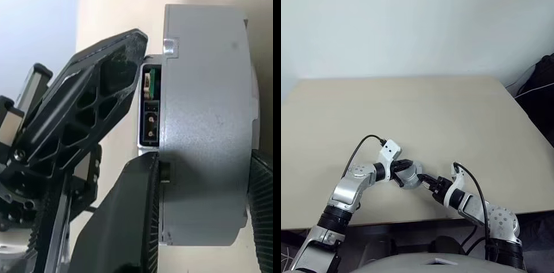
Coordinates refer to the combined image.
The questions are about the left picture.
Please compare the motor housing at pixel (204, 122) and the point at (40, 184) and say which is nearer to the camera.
The closer one is the motor housing at pixel (204, 122).
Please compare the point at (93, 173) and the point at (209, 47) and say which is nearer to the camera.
The closer one is the point at (209, 47).
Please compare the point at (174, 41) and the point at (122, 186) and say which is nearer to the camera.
The closer one is the point at (122, 186).
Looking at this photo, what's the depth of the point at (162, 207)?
About 9 centimeters from the camera.
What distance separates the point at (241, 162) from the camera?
Its depth is about 9 centimeters.
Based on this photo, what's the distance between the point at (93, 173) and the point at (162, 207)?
They're about 8 centimeters apart.
